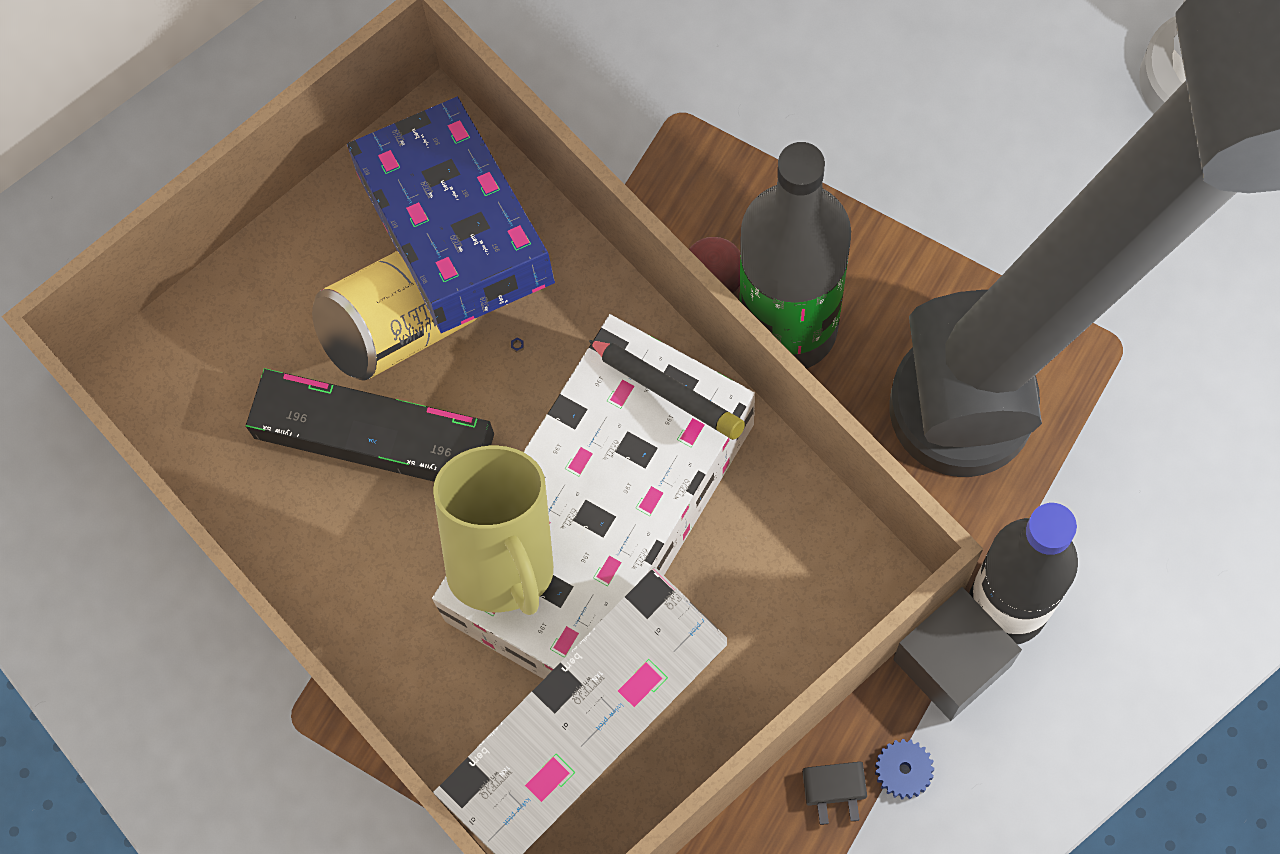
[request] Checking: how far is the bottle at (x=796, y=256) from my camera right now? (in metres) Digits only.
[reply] 1.47
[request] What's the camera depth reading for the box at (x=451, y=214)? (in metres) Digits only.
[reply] 1.60
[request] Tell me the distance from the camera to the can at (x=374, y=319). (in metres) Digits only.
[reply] 1.58
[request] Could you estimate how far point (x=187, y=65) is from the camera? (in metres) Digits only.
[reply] 1.76
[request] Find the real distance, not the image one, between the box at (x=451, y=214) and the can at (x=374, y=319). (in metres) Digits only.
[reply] 0.10
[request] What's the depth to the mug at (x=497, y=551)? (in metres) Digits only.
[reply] 1.45
